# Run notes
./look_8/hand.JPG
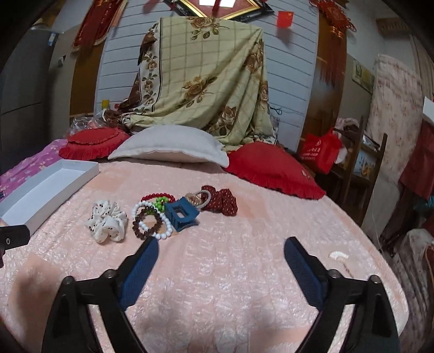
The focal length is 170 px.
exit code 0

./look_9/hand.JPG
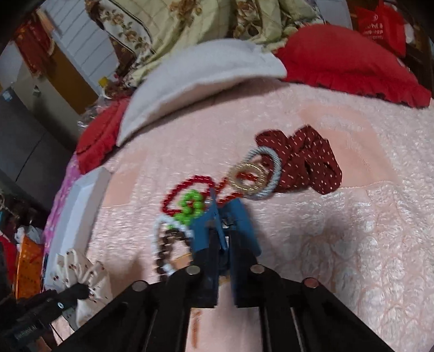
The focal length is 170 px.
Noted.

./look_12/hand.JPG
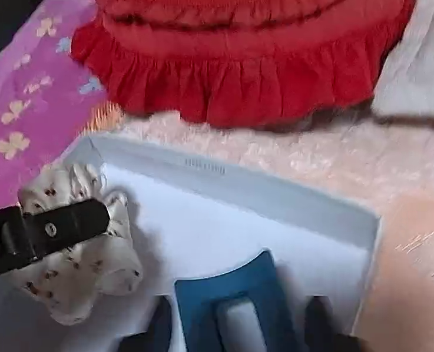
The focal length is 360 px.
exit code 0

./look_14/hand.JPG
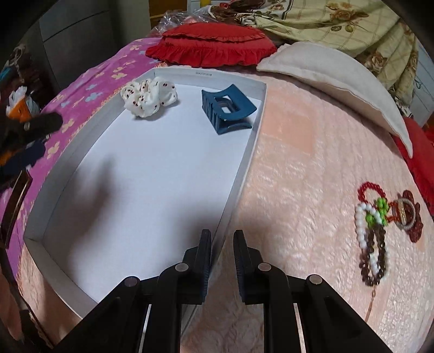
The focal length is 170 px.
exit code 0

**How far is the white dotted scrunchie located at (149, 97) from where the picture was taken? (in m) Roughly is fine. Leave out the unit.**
0.17

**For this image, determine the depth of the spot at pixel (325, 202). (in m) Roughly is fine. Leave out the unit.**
0.16

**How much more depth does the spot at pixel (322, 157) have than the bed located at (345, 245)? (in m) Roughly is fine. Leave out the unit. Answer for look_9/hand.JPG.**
0.03

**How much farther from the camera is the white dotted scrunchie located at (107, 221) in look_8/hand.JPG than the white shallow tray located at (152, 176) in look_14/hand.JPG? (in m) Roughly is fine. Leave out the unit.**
0.06

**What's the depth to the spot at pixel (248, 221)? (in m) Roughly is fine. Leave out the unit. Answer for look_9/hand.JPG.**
0.14

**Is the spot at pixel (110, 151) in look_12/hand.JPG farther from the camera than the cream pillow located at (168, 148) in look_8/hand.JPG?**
nope

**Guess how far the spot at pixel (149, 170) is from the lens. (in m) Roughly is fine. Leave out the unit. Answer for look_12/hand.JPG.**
0.24

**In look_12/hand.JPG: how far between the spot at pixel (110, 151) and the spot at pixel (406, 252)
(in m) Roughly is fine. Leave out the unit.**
0.20

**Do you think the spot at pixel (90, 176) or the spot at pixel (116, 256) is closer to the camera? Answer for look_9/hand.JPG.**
spot at pixel (116, 256)

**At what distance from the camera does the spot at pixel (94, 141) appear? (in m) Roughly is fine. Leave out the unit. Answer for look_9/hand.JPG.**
0.41

